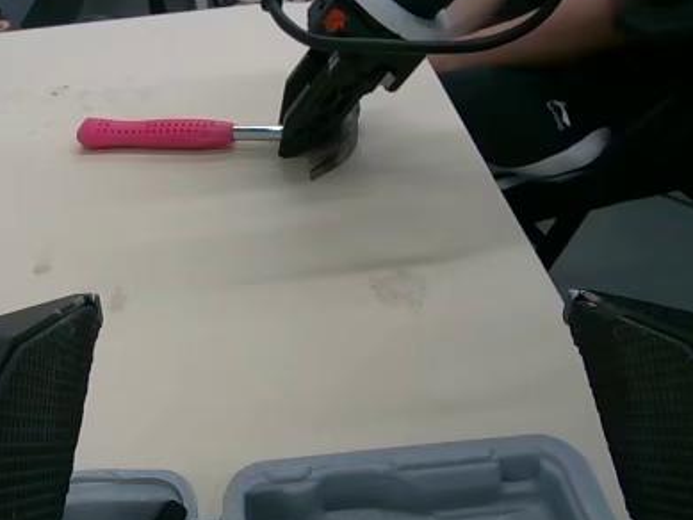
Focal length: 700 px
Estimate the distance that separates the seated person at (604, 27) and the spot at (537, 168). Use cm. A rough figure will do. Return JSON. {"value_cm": 19}
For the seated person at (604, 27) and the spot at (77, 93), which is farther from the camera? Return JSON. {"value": "seated person at (604, 27)"}
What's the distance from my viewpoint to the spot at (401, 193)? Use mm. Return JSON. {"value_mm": 383}
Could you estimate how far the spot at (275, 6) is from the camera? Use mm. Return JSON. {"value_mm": 334}
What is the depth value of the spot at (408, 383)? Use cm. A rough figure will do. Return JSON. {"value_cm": 28}
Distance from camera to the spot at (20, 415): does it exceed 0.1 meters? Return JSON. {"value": false}
